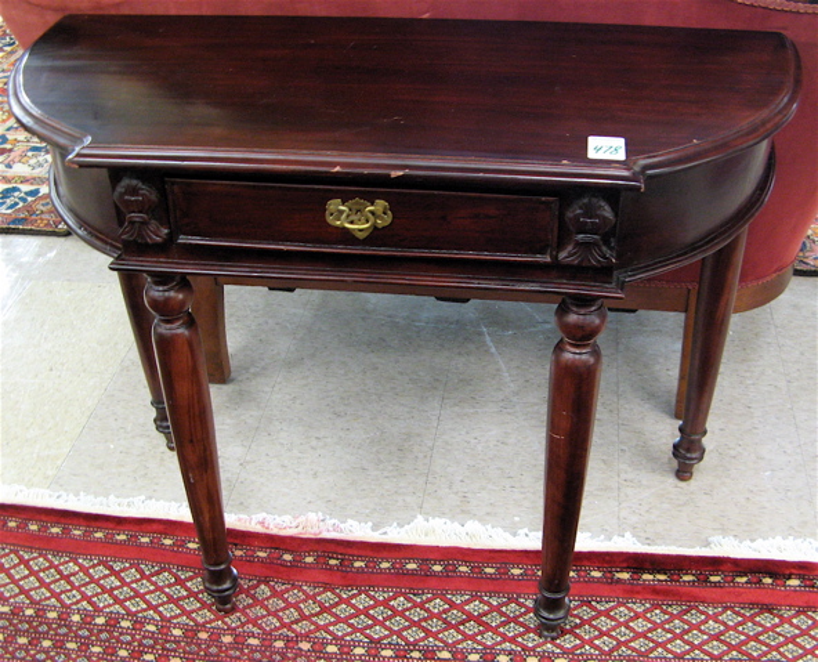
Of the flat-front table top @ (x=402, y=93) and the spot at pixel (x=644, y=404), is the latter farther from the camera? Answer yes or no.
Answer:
Yes
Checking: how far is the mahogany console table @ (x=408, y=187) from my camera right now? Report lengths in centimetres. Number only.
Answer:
197.1
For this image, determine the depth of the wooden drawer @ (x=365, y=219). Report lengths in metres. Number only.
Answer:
1.996
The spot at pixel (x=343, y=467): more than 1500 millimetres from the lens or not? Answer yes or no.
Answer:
Yes
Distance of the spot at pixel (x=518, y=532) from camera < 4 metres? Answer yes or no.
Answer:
Yes
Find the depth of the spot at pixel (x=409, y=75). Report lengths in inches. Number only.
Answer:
86.0
